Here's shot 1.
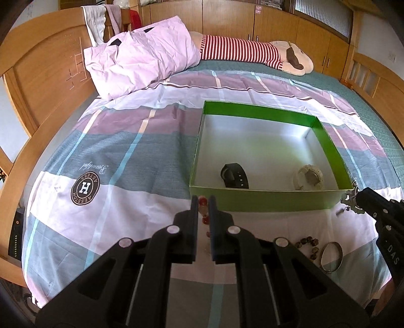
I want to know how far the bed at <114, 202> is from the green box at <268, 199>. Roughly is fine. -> 10 inches
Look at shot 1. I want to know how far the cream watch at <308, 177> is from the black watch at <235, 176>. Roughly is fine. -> 7 inches
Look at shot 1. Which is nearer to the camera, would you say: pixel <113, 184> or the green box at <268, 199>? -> the green box at <268, 199>
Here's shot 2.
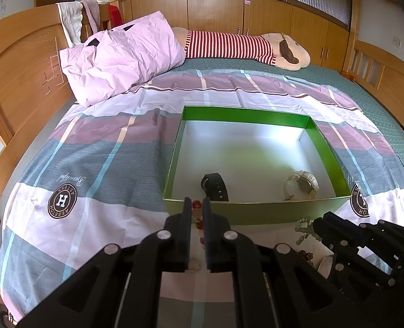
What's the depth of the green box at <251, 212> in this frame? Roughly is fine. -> 8 inches
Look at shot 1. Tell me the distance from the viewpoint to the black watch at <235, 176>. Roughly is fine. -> 8 inches
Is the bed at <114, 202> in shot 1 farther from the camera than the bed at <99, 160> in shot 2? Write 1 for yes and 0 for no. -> 0
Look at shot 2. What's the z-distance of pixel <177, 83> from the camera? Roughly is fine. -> 22 inches
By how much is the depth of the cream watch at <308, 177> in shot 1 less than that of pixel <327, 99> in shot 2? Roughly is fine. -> 12 inches
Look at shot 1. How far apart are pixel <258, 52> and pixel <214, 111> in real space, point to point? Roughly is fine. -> 31 inches
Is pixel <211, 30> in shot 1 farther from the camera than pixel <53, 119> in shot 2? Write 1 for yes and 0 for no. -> 1
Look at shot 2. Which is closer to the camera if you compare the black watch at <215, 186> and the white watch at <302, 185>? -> the black watch
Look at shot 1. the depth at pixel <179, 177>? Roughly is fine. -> 11 inches
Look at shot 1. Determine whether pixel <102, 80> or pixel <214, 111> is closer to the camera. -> pixel <214, 111>
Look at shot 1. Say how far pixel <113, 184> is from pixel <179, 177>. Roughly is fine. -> 5 inches
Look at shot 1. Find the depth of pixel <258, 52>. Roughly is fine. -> 30 inches
